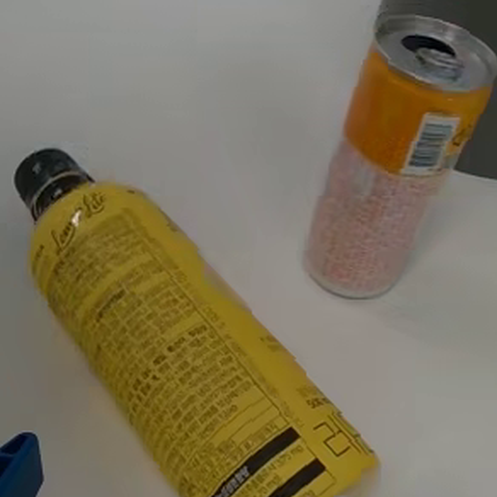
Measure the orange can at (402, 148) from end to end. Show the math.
Actual span ~ 13.7 cm
Opposite edges: (351, 294), (446, 23)
Apparent span = sqrt((446 - 351)**2 + (294 - 23)**2) = 287 px
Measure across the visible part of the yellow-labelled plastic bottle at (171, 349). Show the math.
Actual span ~ 5.8 cm
Opposite edges: (113, 394), (238, 300)
Apparent span = sqrt((238 - 113)**2 + (394 - 300)**2) = 156 px
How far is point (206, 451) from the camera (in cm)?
22.2
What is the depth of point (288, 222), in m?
0.378
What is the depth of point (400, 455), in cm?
29.5
